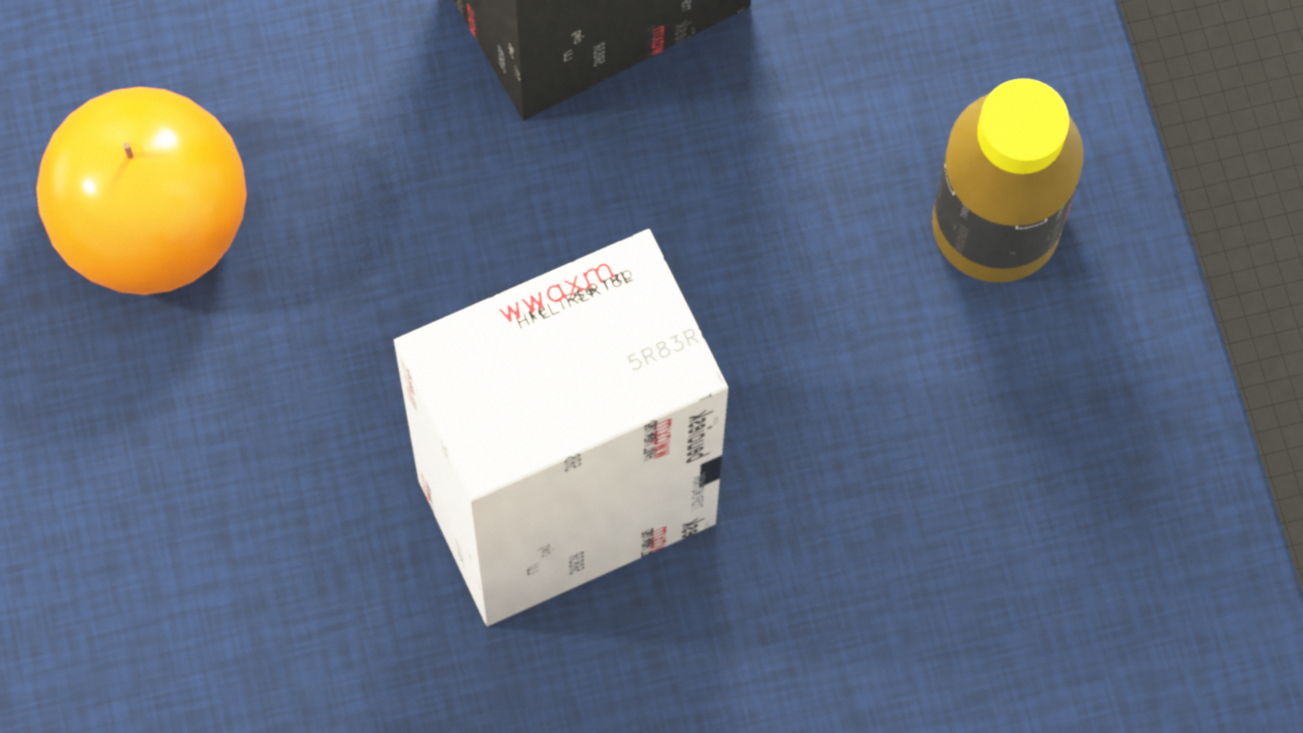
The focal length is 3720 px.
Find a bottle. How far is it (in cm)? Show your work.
Pixel: (1007, 182)
Endpoints: (943, 163), (1072, 197)
Apparent size = sqrt((1072 - 943)^2 + (197 - 163)^2) = 133 px
Physical size ≈ 4.7 cm
Distance = focal length * physical size / apparent size = 3720 * 4.7 / 133 = 131.5 cm
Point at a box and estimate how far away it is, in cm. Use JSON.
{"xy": [566, 425], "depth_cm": 118.1}
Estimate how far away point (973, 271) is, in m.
1.362
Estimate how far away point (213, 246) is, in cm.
132.5
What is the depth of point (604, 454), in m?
1.193
